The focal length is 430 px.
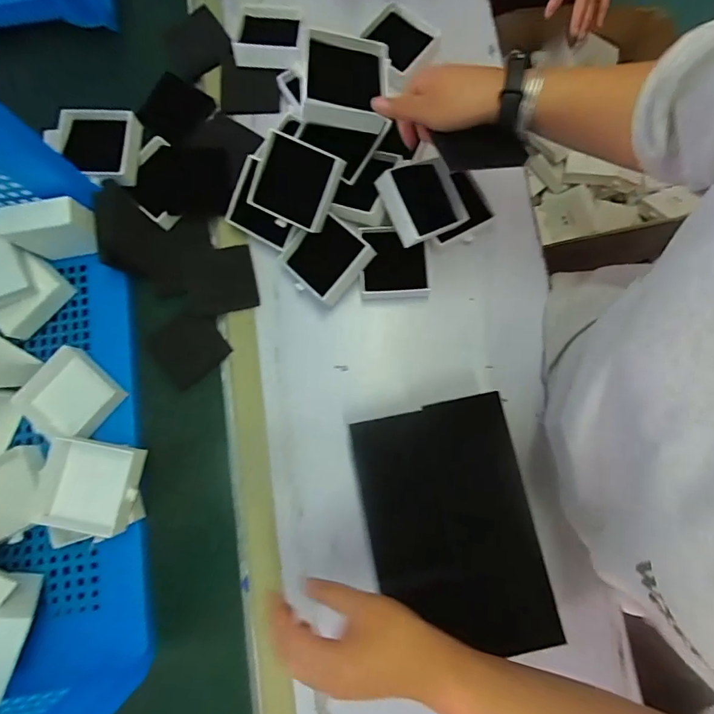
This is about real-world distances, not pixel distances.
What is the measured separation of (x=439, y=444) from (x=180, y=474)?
384 millimetres

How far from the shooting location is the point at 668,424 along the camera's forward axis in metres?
0.235

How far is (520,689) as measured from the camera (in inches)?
12.25

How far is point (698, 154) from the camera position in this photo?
0.298m

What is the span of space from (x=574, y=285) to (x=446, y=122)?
0.923ft

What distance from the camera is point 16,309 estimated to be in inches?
21.03

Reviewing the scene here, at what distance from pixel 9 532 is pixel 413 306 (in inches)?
21.21

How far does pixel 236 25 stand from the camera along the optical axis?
0.634m

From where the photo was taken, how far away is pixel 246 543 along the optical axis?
21.66 inches

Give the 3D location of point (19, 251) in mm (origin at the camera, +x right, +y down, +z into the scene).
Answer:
(-404, -126, 527)

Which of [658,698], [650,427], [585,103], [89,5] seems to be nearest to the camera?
[650,427]

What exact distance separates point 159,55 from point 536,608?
2.754ft

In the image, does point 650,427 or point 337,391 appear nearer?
point 650,427

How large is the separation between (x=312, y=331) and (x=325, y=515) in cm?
23.0

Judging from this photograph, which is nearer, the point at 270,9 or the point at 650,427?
the point at 650,427

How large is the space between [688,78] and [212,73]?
576mm

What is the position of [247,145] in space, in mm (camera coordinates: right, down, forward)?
(-153, -295, 602)

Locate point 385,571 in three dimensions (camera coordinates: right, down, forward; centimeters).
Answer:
(2.9, 21.6, 44.2)

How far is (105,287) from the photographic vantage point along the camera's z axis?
56.6 cm

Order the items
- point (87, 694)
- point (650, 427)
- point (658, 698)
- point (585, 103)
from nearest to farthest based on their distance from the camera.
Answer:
point (650, 427) < point (585, 103) < point (87, 694) < point (658, 698)

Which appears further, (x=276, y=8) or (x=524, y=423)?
(x=276, y=8)

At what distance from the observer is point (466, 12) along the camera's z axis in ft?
2.560

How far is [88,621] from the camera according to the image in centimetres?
50.7
